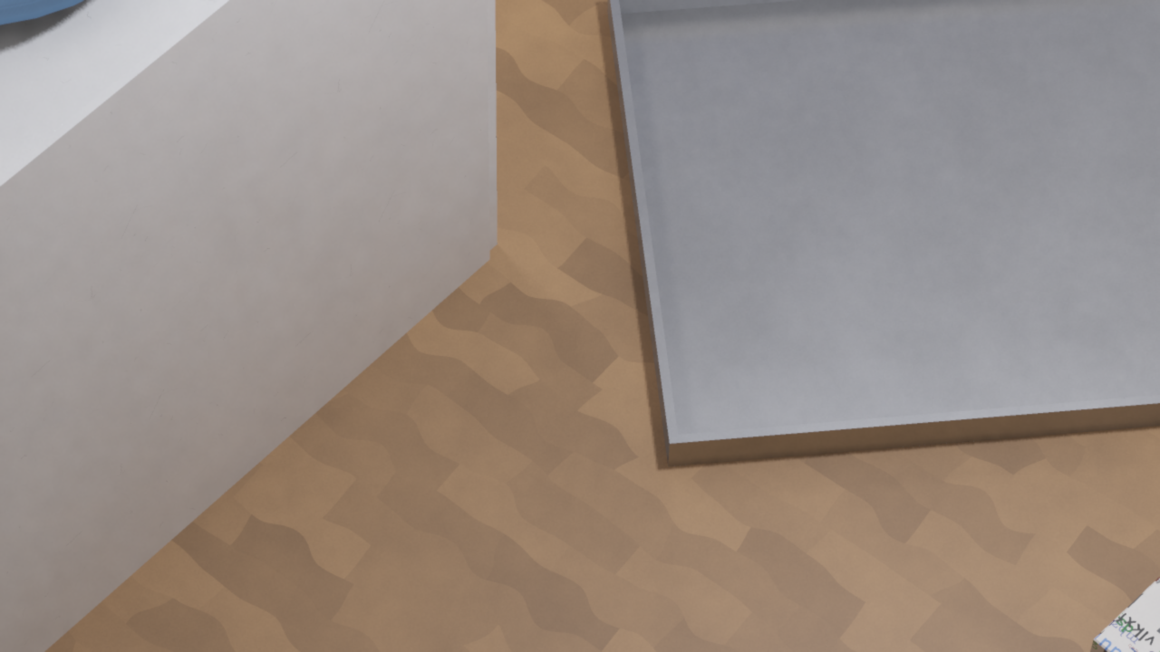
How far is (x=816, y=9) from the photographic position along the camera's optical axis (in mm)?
2017

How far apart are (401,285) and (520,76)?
17.0cm

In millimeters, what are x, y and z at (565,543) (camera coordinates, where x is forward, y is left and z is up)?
(1852, 7, -102)

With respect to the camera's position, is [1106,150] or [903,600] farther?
[1106,150]

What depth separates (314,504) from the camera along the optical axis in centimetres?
186.2

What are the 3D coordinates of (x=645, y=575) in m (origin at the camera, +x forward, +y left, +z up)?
(1.844, -0.031, -0.116)

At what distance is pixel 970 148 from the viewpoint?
197.2cm

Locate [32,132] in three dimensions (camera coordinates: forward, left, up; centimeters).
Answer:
(154.5, 21.3, 7.5)

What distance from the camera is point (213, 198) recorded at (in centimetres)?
167.4

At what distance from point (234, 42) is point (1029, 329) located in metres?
0.487

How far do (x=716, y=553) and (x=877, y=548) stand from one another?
0.248ft

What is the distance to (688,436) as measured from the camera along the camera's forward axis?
185.9 cm

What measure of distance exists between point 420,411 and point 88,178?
34.6 cm

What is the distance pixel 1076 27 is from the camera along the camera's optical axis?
2013 millimetres

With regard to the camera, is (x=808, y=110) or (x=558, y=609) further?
(x=808, y=110)

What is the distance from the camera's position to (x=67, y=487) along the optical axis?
5.690ft

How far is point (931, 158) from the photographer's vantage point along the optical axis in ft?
6.457

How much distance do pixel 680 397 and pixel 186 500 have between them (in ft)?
0.791

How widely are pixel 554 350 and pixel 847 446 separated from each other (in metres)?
0.150

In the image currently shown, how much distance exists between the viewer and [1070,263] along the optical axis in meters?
1.936
